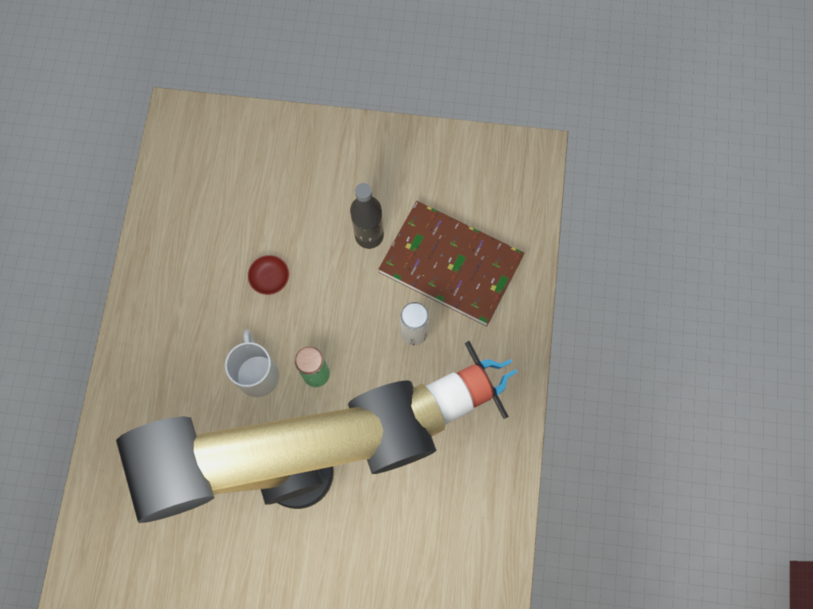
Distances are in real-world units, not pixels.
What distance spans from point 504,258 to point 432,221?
0.538 feet

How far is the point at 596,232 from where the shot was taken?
2.558 m

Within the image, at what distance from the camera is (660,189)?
102.10 inches

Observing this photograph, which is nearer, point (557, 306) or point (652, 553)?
point (652, 553)

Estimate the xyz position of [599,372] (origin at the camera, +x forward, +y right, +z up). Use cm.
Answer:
(244.7, 53.1, -18.7)

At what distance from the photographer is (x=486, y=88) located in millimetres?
2686

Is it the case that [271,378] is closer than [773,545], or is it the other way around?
[271,378]

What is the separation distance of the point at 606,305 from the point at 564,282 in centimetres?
13.2

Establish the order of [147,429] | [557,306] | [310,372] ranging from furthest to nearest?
1. [557,306]
2. [310,372]
3. [147,429]

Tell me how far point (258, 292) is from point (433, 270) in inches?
13.85

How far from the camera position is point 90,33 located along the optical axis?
9.009 feet

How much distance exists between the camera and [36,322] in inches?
98.28

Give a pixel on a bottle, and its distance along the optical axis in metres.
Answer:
(367,217), 1.660 metres

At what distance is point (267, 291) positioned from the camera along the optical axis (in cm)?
177.8

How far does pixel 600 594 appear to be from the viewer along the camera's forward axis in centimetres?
229.0

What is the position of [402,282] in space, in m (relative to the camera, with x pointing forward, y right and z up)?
(1.779, -0.007, 0.044)

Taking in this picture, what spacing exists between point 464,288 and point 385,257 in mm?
171

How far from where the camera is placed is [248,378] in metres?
1.734

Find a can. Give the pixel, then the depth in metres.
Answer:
(414, 323), 1.628 metres
